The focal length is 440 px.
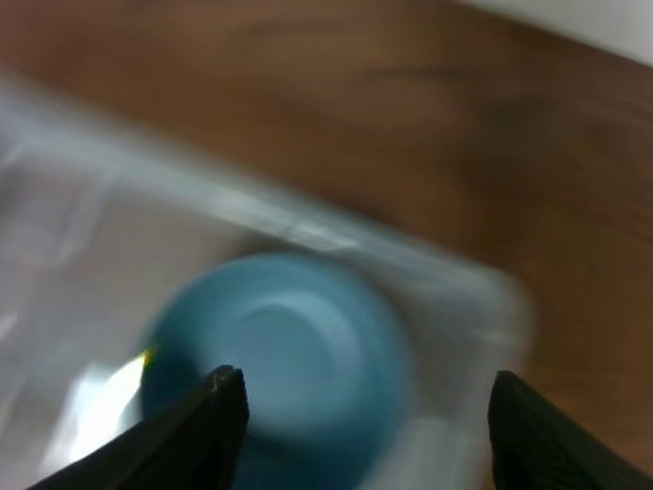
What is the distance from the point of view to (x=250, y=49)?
0.365m

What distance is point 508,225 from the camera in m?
0.366

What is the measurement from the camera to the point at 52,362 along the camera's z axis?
353mm

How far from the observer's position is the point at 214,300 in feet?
1.001

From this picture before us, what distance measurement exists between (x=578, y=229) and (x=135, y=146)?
14.79 inches

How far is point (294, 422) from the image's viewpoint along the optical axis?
327mm

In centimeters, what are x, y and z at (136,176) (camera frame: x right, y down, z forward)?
(-14.8, -5.4, 35.8)

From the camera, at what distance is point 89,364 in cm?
35.3

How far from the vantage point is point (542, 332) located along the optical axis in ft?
1.193

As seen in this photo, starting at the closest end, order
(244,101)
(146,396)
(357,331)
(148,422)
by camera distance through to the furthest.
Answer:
(148,422)
(146,396)
(357,331)
(244,101)

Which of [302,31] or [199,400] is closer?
[199,400]

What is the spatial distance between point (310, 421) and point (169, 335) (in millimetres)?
121

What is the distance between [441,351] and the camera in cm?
36.1

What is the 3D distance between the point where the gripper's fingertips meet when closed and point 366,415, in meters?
0.239

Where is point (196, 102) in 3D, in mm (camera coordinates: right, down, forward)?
(-103, -114, 362)

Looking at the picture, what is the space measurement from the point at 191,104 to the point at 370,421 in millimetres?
281

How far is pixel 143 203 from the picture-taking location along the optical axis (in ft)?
1.174

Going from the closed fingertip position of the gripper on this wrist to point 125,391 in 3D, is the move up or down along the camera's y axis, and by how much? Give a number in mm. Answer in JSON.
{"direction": "down", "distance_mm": 79}

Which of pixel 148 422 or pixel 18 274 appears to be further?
pixel 18 274

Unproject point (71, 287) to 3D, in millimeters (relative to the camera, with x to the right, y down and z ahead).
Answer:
(-195, 33, 355)

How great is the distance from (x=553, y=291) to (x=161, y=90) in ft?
1.199

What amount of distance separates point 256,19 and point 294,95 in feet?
0.230

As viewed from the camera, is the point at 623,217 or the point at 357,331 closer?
the point at 357,331

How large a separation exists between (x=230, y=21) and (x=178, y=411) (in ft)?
1.178

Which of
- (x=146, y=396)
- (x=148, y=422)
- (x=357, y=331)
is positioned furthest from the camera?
(x=357, y=331)

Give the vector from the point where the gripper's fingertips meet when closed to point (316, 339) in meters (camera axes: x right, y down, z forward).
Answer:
(-0.015, 0.038, 0.246)

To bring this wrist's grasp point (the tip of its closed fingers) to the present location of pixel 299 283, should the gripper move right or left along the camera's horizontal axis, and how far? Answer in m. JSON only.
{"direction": "left", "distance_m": 0.026}
